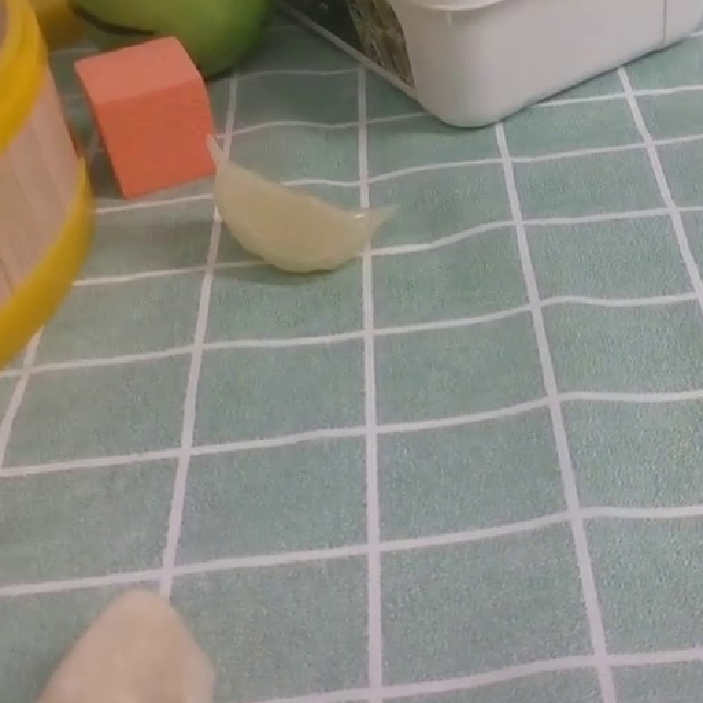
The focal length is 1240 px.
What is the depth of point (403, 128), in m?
0.430
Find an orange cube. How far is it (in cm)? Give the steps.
Pixel: (143, 84)
Edges: (130, 46), (176, 185)
Size in pixels = √((176 − 130)² + (185 − 46)²) = 146 px
Physical size ≈ 4.6 cm
Depth = focal length × physical size ÷ size in pixels = 1240 × 4.6 ÷ 146 = 39.1 cm
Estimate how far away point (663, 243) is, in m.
0.370
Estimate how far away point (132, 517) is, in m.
0.301
